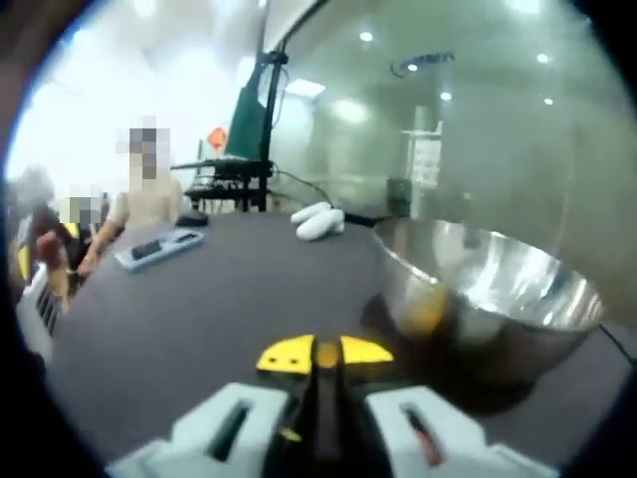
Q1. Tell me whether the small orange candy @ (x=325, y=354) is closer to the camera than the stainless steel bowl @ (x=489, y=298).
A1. yes

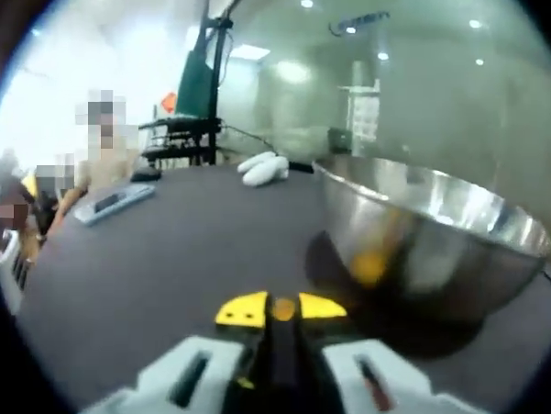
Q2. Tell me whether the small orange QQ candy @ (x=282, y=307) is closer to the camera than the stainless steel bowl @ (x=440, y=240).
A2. no

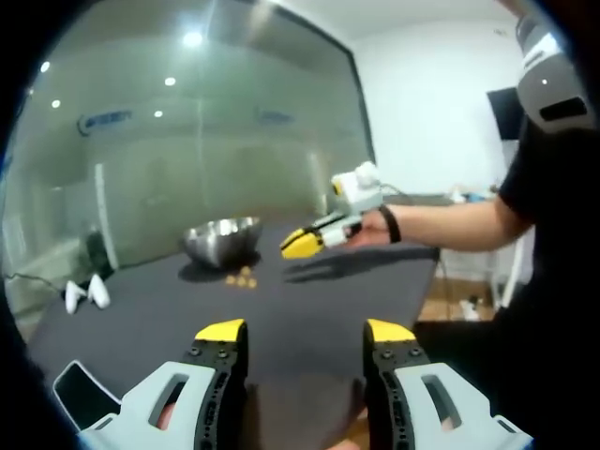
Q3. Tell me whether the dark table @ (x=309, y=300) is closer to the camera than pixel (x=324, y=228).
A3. yes

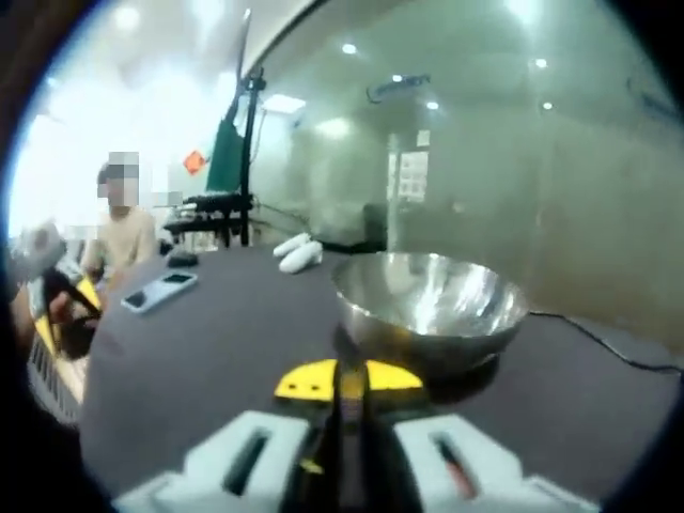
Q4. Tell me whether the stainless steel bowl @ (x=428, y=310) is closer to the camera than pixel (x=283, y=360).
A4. no

